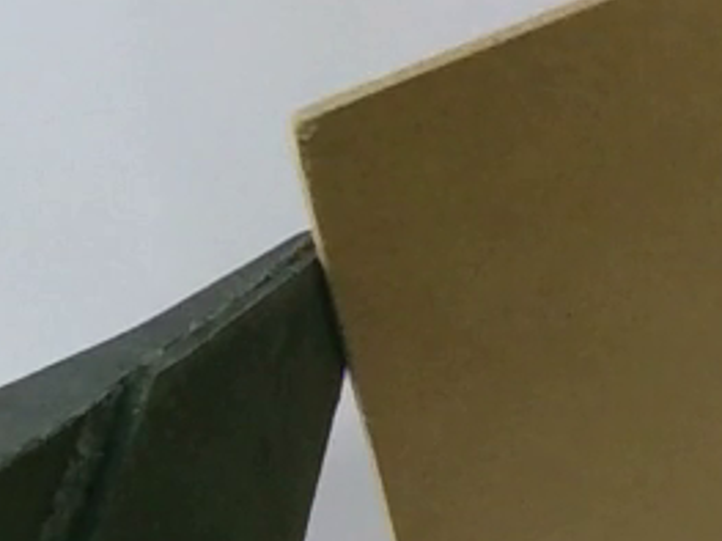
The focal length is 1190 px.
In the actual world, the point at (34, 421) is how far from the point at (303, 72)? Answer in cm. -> 58.3 centimetres
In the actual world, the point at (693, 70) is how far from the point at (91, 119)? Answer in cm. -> 54.9 centimetres
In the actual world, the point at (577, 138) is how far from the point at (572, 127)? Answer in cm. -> 0.2 centimetres
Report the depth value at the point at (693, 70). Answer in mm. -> 149 millimetres
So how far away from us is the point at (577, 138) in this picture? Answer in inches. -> 5.7 inches
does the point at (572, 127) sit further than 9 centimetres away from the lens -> yes
